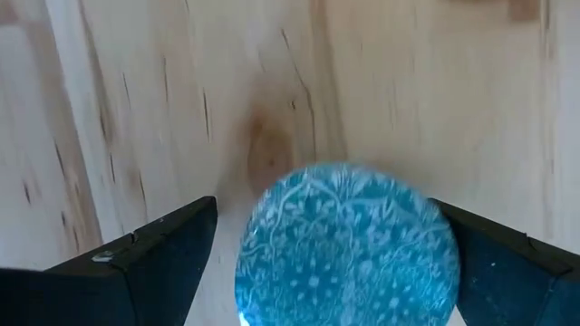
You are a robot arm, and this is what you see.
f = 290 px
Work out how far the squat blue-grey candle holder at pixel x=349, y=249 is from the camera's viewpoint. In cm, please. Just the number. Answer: 7.3
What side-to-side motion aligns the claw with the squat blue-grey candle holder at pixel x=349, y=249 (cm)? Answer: 0.4 to the right
